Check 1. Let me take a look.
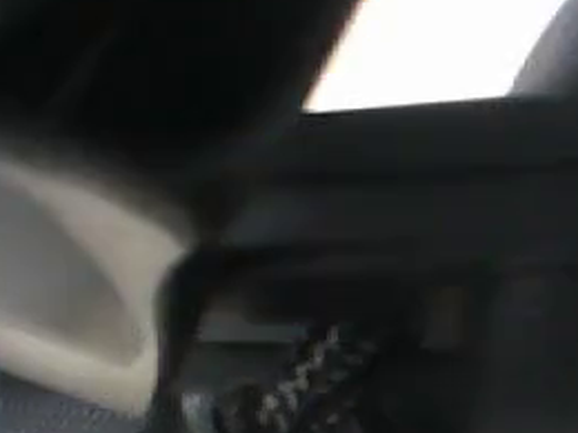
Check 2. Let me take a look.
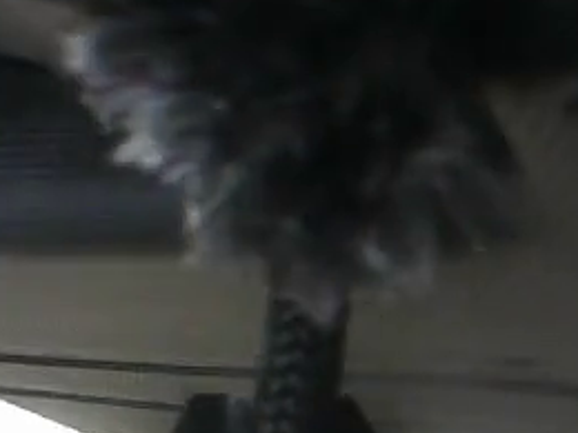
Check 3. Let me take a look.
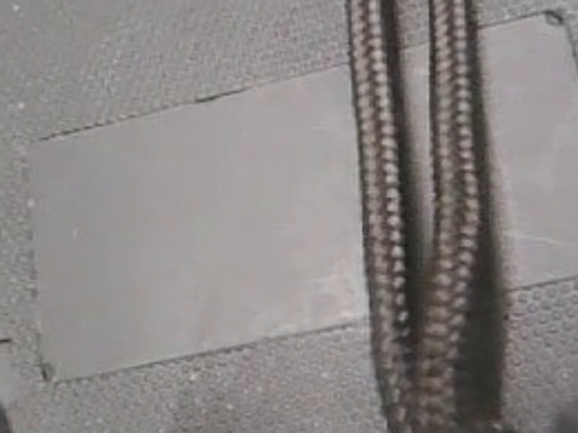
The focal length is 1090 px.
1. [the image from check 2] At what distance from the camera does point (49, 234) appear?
That's 6.1 in.
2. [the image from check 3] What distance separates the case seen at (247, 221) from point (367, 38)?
It comes to 1.3 in.
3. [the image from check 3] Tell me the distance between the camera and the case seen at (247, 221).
Depth: 6.5 in.
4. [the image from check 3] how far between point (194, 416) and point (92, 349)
I get 0.8 in.
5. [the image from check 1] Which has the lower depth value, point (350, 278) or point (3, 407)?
Point (350, 278) is closest.
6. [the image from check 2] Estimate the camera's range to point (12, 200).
It's about 6.1 in away.
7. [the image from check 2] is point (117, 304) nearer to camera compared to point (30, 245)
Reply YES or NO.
NO
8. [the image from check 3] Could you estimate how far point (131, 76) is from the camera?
It's roughly 7.0 in from the lens.
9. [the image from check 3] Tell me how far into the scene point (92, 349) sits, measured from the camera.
I'd say 6.5 in.
